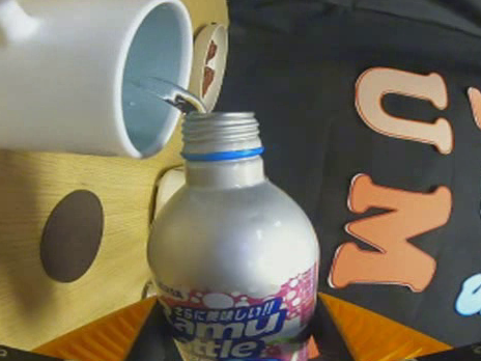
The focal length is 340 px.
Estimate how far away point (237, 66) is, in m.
0.83
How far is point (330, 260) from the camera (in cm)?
78.6
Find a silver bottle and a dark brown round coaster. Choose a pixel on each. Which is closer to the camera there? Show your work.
Silver bottle: pixel (232, 230), depth: about 10.5 cm
Dark brown round coaster: pixel (72, 235), depth: about 27.9 cm
Depths: 10.5 < 27.9
Closer: silver bottle
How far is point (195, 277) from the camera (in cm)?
10.5
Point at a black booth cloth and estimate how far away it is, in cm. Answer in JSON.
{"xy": [389, 1], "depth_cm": 74.0}
